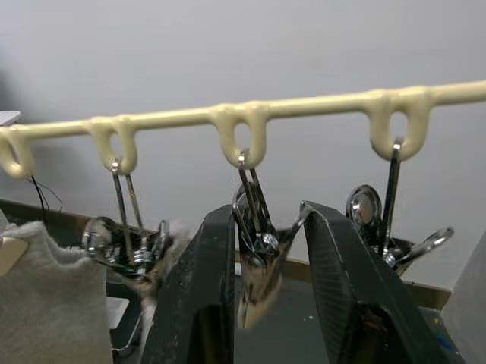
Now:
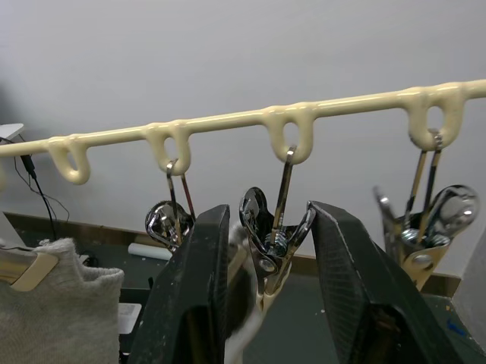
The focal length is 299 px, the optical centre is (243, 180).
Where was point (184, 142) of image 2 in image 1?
moved
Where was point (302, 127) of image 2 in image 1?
moved
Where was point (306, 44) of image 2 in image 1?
[309, 47]
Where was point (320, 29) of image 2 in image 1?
[323, 34]
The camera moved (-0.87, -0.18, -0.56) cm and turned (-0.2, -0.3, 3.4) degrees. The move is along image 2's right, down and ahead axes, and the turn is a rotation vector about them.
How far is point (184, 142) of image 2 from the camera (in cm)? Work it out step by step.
Same point in image 1: it moved, so can't triangulate
Depth by eye: about 13.4 cm
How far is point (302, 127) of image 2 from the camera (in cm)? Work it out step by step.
Same point in image 1: it moved, so can't triangulate
Depth by eye: about 12.2 cm
